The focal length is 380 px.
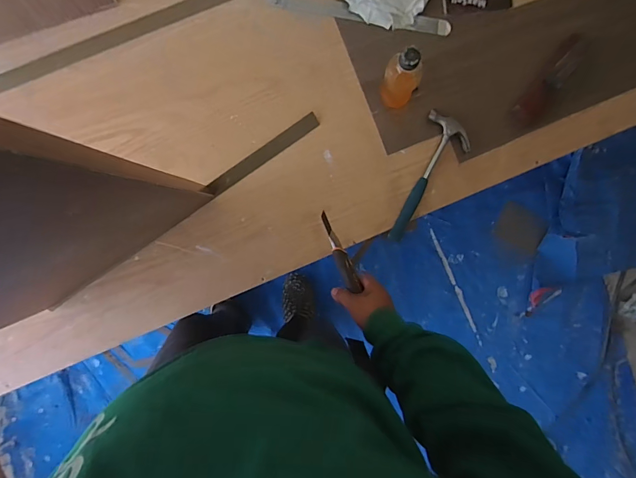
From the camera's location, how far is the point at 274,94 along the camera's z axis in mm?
713

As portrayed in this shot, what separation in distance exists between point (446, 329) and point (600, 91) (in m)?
0.847

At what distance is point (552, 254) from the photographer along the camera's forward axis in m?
1.329

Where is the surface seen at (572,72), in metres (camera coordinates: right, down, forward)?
(0.474, -0.307, 0.701)

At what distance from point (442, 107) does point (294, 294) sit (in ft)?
2.541

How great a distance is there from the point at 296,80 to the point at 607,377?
1.457 meters

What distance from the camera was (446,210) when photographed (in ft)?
4.318

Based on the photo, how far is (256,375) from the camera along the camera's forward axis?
1.073 ft

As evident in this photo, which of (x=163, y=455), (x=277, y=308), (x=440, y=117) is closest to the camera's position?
(x=163, y=455)

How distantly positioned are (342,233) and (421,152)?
21.4 cm

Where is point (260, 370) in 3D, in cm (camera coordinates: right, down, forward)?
(-4.9, 11.4, 33.2)

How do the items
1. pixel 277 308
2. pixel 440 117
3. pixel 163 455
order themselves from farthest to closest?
pixel 277 308 > pixel 440 117 > pixel 163 455

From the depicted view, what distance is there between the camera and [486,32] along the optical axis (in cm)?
72.8

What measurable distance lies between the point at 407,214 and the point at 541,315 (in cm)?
92.4

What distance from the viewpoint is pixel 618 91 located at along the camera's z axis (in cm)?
73.9

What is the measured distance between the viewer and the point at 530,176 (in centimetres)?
130.8

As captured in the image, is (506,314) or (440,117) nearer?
(440,117)

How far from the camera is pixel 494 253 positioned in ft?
4.362

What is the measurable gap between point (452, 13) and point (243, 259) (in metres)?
0.607

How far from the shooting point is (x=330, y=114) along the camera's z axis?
0.717m

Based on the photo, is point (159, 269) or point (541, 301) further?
point (541, 301)

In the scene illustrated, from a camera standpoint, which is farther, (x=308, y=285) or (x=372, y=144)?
(x=308, y=285)

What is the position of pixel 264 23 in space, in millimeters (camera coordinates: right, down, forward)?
(-93, -382, 710)
